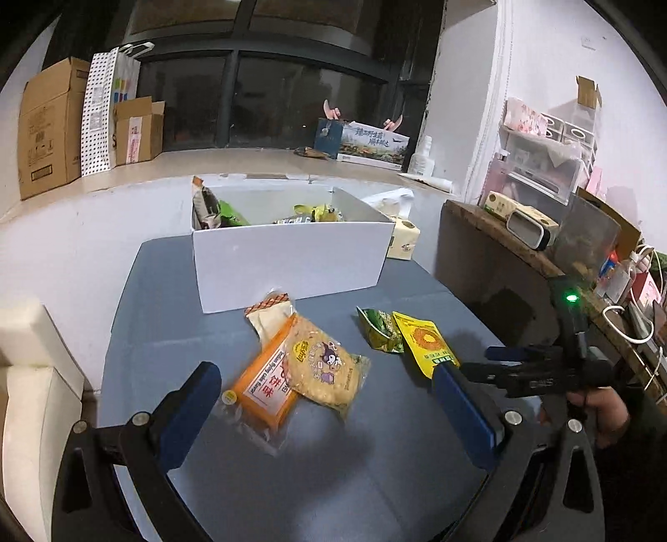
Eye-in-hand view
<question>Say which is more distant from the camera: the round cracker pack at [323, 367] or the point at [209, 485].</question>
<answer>The round cracker pack at [323, 367]</answer>
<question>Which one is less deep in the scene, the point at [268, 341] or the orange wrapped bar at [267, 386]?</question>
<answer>The orange wrapped bar at [267, 386]</answer>
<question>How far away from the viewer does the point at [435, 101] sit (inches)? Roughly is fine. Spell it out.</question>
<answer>Twenty-nine inches</answer>
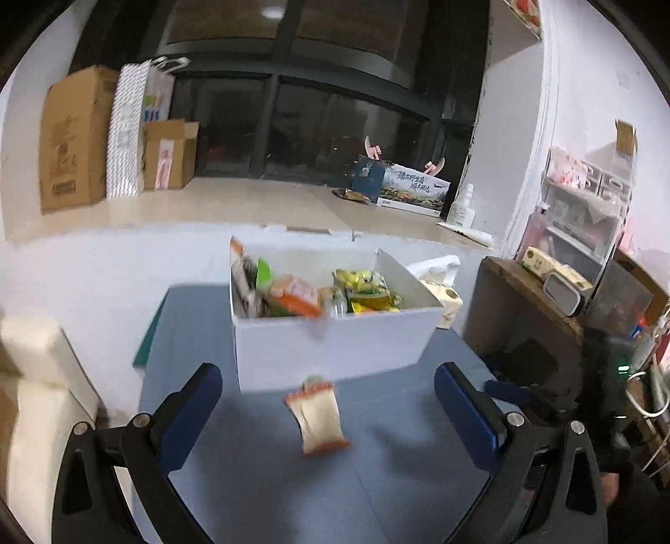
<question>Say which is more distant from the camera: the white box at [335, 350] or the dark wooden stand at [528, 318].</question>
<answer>The dark wooden stand</answer>
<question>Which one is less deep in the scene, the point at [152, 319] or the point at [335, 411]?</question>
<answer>The point at [335, 411]</answer>
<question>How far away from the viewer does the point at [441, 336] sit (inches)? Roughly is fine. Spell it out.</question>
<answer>Nineteen inches</answer>
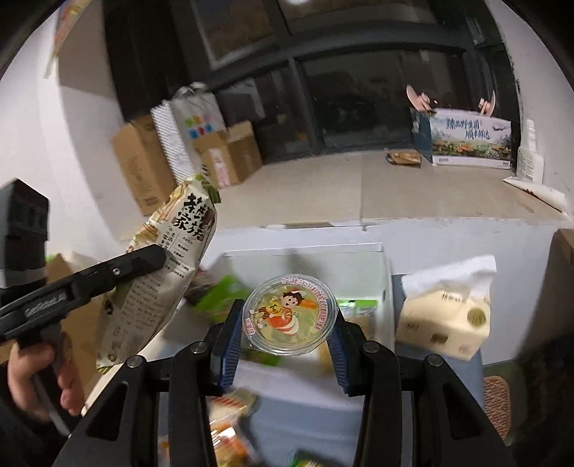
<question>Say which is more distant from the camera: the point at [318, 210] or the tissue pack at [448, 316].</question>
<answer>The point at [318, 210]</answer>
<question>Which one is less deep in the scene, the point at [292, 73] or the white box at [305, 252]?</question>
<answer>The white box at [305, 252]</answer>
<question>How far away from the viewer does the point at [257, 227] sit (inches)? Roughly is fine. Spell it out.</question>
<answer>Seventeen inches</answer>
